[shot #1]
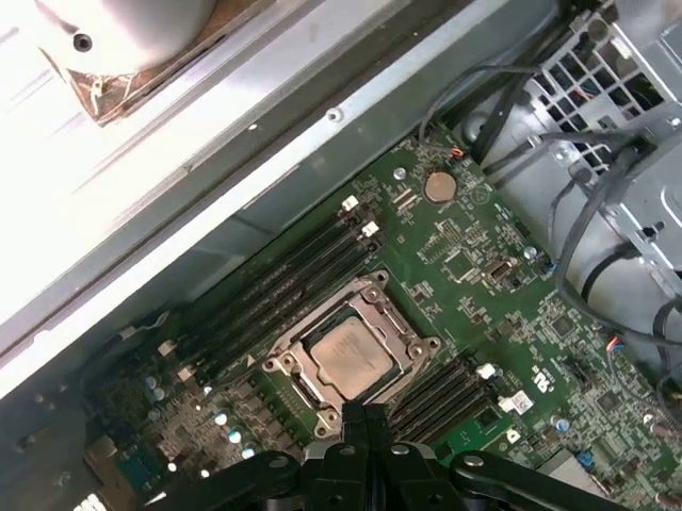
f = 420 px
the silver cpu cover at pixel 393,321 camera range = 272 mm
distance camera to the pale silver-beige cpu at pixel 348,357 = 270 mm
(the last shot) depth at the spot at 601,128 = 253 mm
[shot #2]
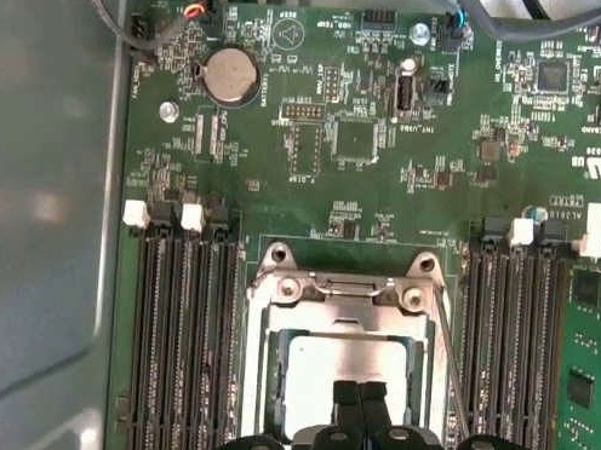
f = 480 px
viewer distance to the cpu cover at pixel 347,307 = 175 mm
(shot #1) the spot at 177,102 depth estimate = 307 mm
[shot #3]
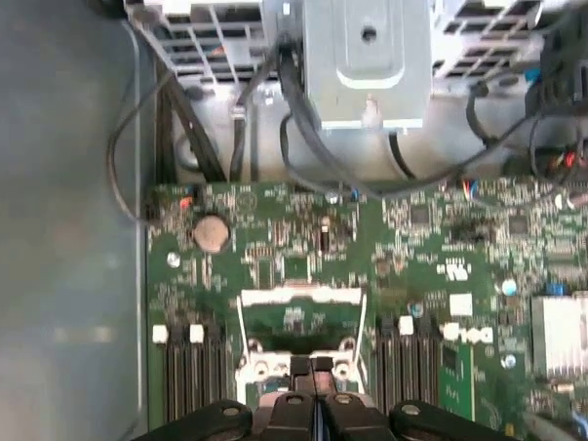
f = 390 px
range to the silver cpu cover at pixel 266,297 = 227 mm
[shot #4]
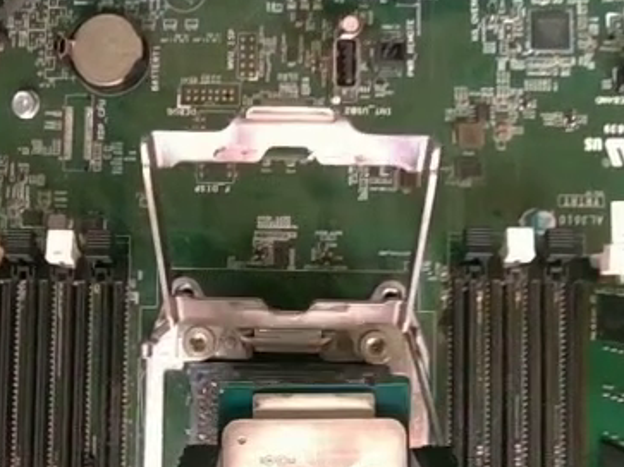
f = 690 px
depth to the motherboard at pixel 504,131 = 188 mm
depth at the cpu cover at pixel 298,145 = 187 mm
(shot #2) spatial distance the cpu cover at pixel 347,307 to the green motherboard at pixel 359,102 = 78 mm
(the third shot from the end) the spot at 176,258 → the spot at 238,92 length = 66 mm
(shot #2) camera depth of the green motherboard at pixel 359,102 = 182 mm
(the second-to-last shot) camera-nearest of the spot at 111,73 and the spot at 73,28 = the spot at 73,28
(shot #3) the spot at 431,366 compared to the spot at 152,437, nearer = the spot at 152,437
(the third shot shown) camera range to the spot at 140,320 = 220 mm
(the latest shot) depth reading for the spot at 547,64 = 190 mm
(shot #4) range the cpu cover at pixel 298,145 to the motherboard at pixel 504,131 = 56 mm
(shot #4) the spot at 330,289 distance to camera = 186 mm
